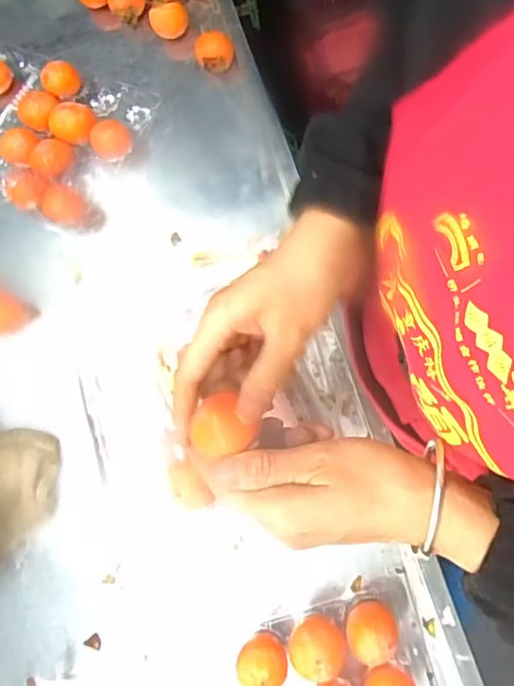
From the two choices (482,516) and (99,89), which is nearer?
(482,516)

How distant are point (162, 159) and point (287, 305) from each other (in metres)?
0.337

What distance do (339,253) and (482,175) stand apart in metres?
0.132

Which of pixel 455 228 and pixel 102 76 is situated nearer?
pixel 455 228

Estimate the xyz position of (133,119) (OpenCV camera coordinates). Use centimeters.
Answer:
(-14.4, -26.9, 62.3)

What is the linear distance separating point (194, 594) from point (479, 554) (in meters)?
0.347

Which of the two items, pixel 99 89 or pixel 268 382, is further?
pixel 99 89

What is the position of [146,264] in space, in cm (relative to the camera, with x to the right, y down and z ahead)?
(-11.7, -9.5, 61.1)

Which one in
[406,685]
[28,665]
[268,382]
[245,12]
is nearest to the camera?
[268,382]

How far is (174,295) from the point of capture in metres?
0.612

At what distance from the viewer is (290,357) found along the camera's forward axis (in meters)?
0.363

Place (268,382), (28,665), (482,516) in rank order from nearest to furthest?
1. (482,516)
2. (268,382)
3. (28,665)

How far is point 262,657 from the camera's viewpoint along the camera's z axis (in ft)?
1.702

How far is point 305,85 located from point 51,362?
65.4 centimetres

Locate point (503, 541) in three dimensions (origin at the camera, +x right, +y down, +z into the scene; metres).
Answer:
(0.128, 0.096, 0.302)

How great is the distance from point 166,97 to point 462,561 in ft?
1.800

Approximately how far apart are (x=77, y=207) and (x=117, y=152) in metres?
0.073

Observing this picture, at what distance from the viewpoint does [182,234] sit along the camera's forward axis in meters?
0.615

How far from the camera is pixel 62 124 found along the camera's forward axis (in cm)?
57.5

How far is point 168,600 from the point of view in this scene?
1.925 feet

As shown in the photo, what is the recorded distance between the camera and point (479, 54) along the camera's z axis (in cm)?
19.5

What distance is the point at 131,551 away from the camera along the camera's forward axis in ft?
1.943

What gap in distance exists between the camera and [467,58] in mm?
201
